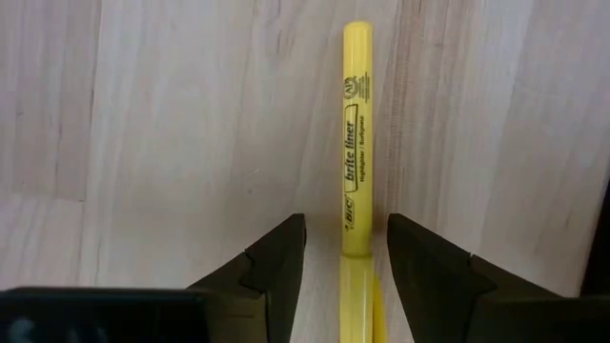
**How far above or below the gripper's pointing line does the yellow marker at (357, 143) sit in the in-hand camera?
[A] 1.2 inches down
[B] 1.2 inches up**
B

**How far away does the yellow marker at (357, 143) sit from the point where this was shot?
[A] 6.7 inches
[B] 2.2 inches
[C] 11.8 inches
[D] 3.8 inches**
D

